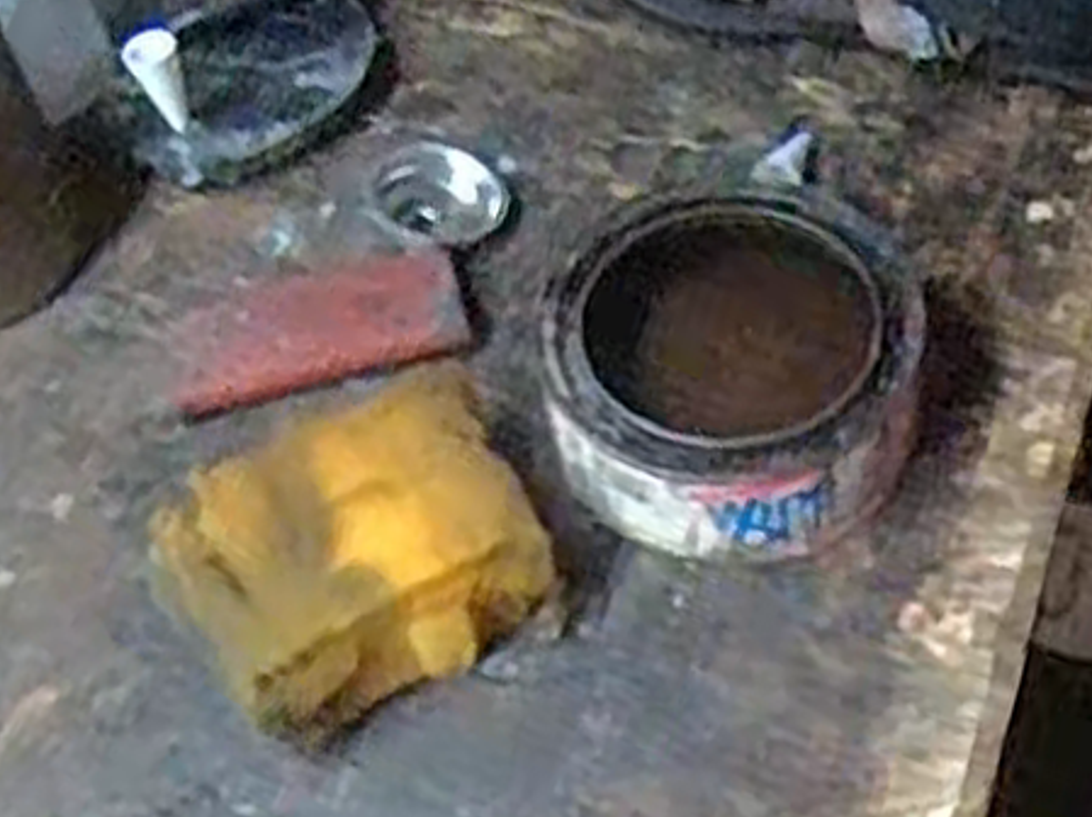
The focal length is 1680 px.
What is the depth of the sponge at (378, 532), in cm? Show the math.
Endpoints: (201, 637), (515, 473)
Actual size ~ 9.4 cm
Apparent size = sqrt((515 - 201)**2 + (637 - 473)**2) = 354 px
Distance = focal length * actual size / apparent size = 1680 * 9.4 / 354 = 44.6 cm
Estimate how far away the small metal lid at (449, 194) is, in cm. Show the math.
Endpoints: (366, 194), (511, 194)
Actual size ~ 4.9 cm
Apparent size = 511 - 366 = 145 px
Distance = focal length * actual size / apparent size = 1680 * 4.9 / 145 = 56.8 cm
